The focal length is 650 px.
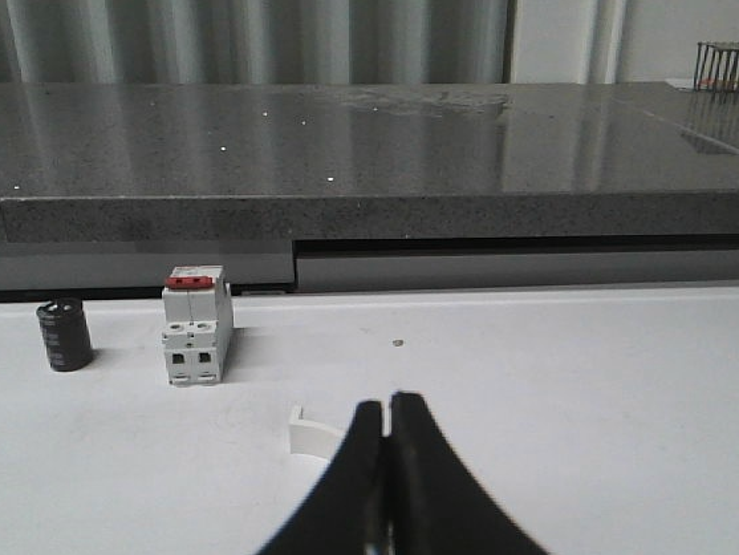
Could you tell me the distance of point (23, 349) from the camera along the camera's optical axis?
514 mm

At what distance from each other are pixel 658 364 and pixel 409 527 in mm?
457

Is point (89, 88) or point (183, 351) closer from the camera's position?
point (183, 351)

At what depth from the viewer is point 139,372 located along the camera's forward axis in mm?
483

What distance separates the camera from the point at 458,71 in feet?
3.600

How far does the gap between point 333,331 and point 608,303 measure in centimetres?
24.5

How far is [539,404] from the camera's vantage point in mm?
442

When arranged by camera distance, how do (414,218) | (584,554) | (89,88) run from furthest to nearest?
(89,88)
(414,218)
(584,554)

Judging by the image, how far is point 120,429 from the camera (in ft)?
1.387

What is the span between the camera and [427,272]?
59.6 centimetres

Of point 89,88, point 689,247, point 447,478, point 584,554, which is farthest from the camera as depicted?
point 89,88

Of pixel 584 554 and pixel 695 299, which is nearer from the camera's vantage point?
pixel 584 554

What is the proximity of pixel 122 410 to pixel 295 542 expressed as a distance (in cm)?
40.4

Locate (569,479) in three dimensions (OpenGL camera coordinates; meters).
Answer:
(0.115, -0.116, -0.377)

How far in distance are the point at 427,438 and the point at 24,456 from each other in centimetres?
38.3

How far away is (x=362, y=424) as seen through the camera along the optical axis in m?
0.101

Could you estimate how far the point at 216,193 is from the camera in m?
0.548

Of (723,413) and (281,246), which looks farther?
(281,246)

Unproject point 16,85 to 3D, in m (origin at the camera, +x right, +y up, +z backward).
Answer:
(-0.543, 0.295, -1.024)

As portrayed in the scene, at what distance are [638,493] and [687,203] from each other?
290mm

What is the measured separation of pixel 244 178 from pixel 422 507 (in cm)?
53.4

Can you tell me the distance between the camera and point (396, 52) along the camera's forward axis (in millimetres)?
1073

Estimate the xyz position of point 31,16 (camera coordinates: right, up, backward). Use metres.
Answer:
(-0.512, 0.395, -1.005)
